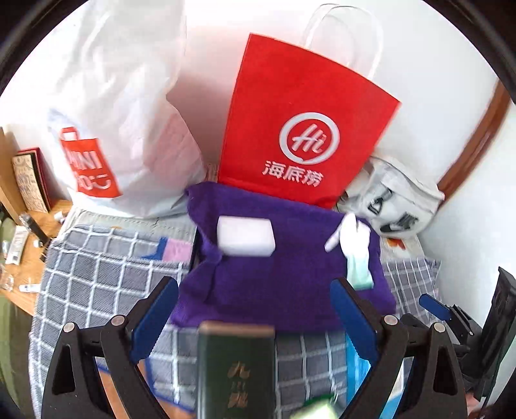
> Where in 3D space is the white Nike pouch, relative to the camera? Use the camera axes x forward, y left, z up and give the answer in inches.
(13.4, -11.5, 2.0)
> Tell me the coordinates of the dark green book in the camera's frame of reference, where the axes are x forward, y left, z up, in inches.
(5.9, 0.7, -5.5)
> Determine the vector, in inches, from the camera's origin to the white-and-mint glove, with components along x forward, y left, z up.
(12.0, -6.6, -1.7)
